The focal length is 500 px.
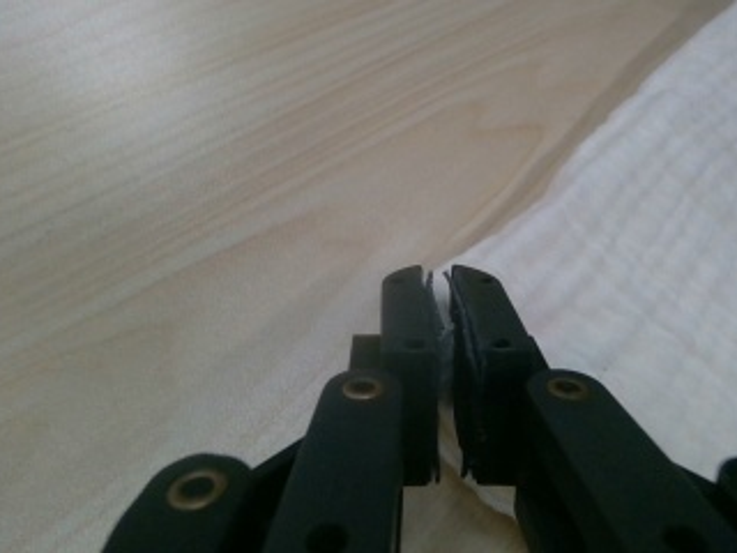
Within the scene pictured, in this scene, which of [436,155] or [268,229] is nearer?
[268,229]

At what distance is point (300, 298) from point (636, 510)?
0.089m

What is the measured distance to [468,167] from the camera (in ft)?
0.507

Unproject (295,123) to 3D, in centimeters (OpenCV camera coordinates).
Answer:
(-2.2, -4.7, 15.3)

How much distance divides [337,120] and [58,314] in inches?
3.66

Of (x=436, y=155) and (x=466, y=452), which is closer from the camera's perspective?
(x=466, y=452)

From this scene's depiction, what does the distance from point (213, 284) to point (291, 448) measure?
64 mm

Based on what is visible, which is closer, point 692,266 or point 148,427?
point 148,427

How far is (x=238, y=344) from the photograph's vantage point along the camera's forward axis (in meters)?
0.117

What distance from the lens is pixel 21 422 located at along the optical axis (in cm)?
10.2

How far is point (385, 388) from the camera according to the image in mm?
70

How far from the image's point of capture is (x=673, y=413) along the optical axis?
121mm

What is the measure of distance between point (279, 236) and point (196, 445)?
5.5 cm

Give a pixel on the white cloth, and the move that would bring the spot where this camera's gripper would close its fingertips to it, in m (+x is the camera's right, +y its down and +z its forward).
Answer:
(710, 231), offset (0.094, -0.021, 0.042)

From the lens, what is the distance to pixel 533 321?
11.0 cm

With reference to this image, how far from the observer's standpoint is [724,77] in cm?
19.2

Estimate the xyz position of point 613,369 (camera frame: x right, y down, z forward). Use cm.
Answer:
(6.0, 2.3, 11.9)

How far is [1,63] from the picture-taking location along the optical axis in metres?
0.149
